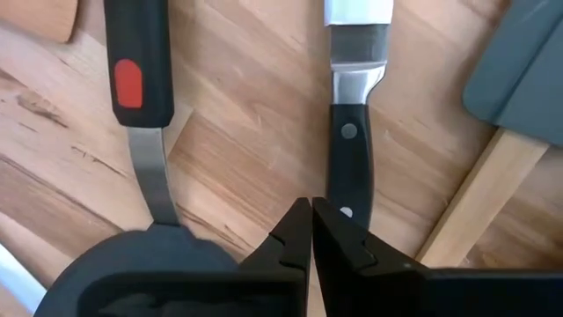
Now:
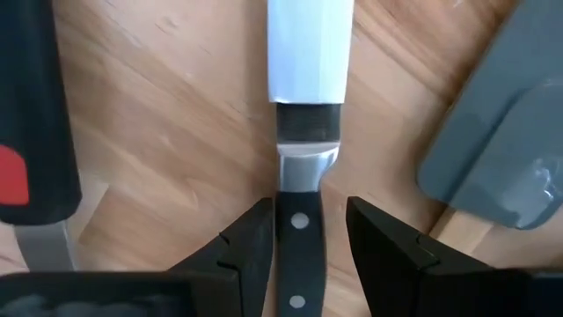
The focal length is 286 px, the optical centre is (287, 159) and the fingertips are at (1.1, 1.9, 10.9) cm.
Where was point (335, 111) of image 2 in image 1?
[382, 32]
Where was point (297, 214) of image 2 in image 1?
[347, 125]
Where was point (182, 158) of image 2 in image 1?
[250, 86]
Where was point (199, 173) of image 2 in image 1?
[263, 99]
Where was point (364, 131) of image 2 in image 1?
[413, 57]
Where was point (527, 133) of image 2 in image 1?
out of view
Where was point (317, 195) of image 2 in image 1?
[365, 109]
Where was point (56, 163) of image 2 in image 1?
[160, 78]
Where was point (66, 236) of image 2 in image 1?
[162, 146]
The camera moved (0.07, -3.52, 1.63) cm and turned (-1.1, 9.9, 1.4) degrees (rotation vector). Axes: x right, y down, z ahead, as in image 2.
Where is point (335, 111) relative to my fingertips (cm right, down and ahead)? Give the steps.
In image 1: (382, 32)
Lens distortion: small
Corrected for the turn = (382, 32) rotated by (1.1, -9.9, -1.4) degrees = (327, 29)
Disparity in y = 29 − 111 = -82 px
Pixels from centre = 29 − 159 = -130 px
Depth = (focal length × move down − pixels from centre × move ahead) / disparity = (286 × (-3.52) − (-130) × 1.63) / (-82) = (-1006.72 − (-211.9)) / (-82) = -794.82 / (-82) = 9.7 cm
Right of the camera = (x − centre x) × depth / focal length = (335 − 287) × 9.7 / 286 = 1.6 cm
Down from the camera = (y − centre y) × depth / focal length = (111 − 159) × 9.7 / 286 = -1.6 cm
Offset = (right, down, depth) − fingertips = (1.6, -1.6, 9.7) − (1.1, 1.9, 10.9) = (0.5, -3.5, -1.2) cm
Is that point where the fingertips would close? no
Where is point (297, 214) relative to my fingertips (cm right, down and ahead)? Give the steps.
In image 1: (347, 125)
Lens distortion: small
Corrected for the turn = (347, 125) rotated by (1.1, -9.9, -1.4) degrees = (296, 119)
Disparity in y = 119 − 214 = -95 px
Pixels from centre = 119 − 159 = -40 px
Depth = (focal length × move down − pixels from centre × move ahead) / disparity = (286 × (-3.52) − (-40) × 1.63) / (-95) = (-1006.72 − (-65.2)) / (-95) = -941.52 / (-95) = 9.9 cm
Right of the camera = (x − centre x) × depth / focal length = (297 − 287) × 9.9 / 286 = 0.3 cm
Down from the camera = (y − centre y) × depth / focal length = (214 − 159) × 9.9 / 286 = 1.9 cm
Offset = (right, down, depth) − fingertips = (0.3, 1.9, 9.9) − (1.1, 1.9, 10.9) = (-0.8, 0.0, -1.0) cm
Is that point where the fingertips would close? yes
